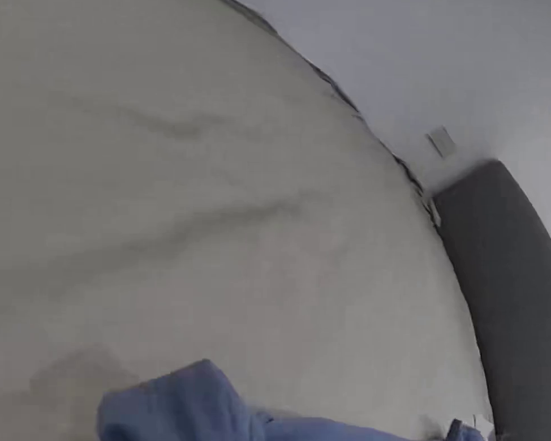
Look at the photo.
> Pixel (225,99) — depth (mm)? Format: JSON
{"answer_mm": 368}
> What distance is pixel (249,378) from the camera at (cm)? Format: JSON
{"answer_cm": 17.4}
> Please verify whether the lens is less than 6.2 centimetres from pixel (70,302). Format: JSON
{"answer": false}
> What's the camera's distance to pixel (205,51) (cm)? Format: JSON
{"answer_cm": 43.5}
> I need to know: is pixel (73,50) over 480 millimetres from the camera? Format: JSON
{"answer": false}
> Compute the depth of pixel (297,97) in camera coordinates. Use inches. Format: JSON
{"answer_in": 25.7}
